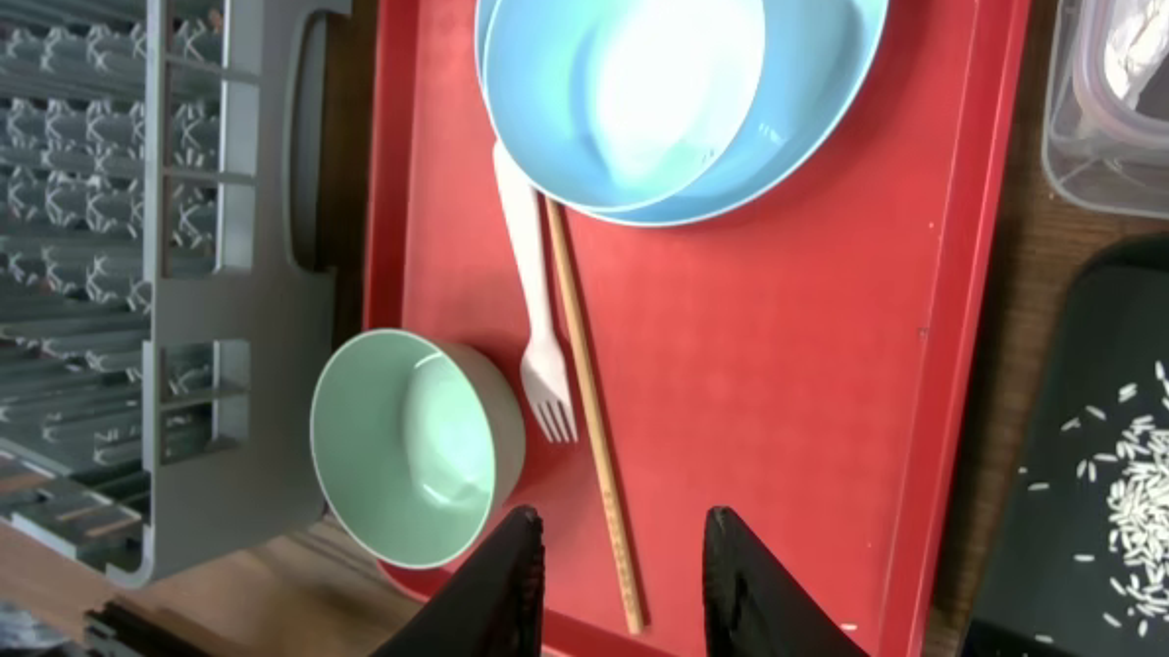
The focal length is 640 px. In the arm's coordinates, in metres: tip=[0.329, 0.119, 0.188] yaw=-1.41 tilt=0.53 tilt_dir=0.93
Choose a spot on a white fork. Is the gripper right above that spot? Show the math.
White fork: at (546, 389)
Going straight down, the gripper lands at: (795, 362)
Gap right in the image ≈ -0.120 m
Gap up in the image ≈ -0.020 m
Image right, in the arm's axes = (cos(yaw), sin(yaw)) = (cos(-1.41), sin(-1.41)) = (0.160, -0.987)
Image up, in the arm's axes = (-sin(yaw), cos(yaw)) = (0.987, 0.160)
Move = gap right × image right + gap up × image up = -0.120 × (0.160, -0.987) + (-0.020) × (0.987, 0.160) = (-0.039, 0.115) m
Goal = tip + move = (0.329, 0.119) + (-0.039, 0.115) = (0.290, 0.234) m
Distance to move = √((-0.039)² + 0.115²) = 0.121 m
Lined up (within 0.02 m)? 0.121 ≥ 0.02, so no
